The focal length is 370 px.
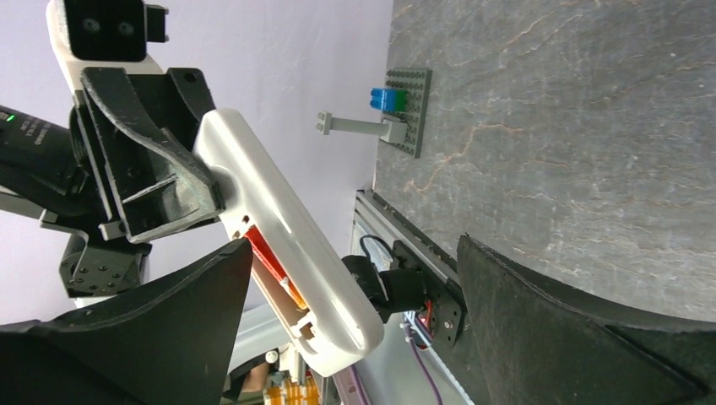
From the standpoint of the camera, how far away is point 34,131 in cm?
24.8

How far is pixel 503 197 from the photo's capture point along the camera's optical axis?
39.2 centimetres

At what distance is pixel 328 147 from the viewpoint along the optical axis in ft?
2.439

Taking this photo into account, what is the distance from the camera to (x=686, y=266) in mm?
239

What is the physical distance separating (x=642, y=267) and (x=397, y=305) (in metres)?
0.298

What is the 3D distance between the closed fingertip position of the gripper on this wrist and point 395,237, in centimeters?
49.2

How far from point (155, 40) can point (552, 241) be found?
0.362 metres

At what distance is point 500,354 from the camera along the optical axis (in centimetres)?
10.4

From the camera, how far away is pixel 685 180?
0.781 ft

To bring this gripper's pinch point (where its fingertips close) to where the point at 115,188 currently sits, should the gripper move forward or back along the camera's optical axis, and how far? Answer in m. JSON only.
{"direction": "forward", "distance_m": 0.050}

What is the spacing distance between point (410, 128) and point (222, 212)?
0.431 metres

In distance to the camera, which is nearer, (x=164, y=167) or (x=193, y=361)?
(x=193, y=361)

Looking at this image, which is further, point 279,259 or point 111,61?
point 111,61

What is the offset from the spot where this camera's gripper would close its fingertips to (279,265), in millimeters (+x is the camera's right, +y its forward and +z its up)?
(-32, 7, -9)

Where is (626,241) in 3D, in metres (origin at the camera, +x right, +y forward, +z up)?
(0.205, 0.273, -0.029)

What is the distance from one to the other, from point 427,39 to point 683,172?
0.373 m

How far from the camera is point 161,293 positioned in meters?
0.088

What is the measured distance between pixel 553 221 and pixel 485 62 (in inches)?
7.72

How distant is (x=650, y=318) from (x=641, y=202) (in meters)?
0.248

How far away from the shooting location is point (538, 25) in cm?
34.1

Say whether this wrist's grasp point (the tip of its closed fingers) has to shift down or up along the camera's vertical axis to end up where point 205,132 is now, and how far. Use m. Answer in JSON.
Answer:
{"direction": "up", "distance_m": 0.050}

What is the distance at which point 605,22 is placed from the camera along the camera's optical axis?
28.2 cm

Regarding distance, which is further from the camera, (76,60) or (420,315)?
(420,315)

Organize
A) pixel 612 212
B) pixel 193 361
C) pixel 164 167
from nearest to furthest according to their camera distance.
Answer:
1. pixel 193 361
2. pixel 164 167
3. pixel 612 212

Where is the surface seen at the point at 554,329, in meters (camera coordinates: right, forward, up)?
(0.041, 0.076, -0.026)

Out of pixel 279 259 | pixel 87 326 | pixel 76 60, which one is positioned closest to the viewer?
pixel 87 326

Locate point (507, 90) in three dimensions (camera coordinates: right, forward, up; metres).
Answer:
(0.159, 0.382, 0.118)
